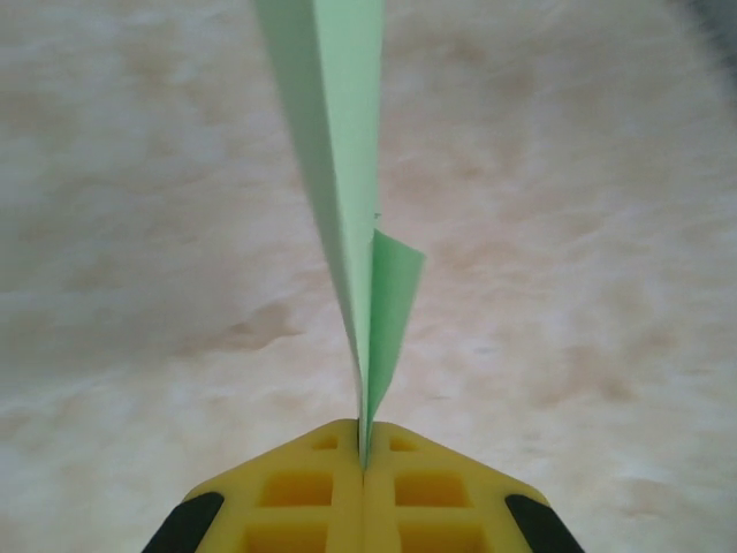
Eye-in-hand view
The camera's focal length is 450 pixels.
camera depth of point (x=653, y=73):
49.7 cm
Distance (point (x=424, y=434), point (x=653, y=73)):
47.7 cm
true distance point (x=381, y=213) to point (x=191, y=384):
18.2 cm
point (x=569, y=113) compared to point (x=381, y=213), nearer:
Point (x=381, y=213)
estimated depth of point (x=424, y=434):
30.8 cm
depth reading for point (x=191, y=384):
27.9 cm
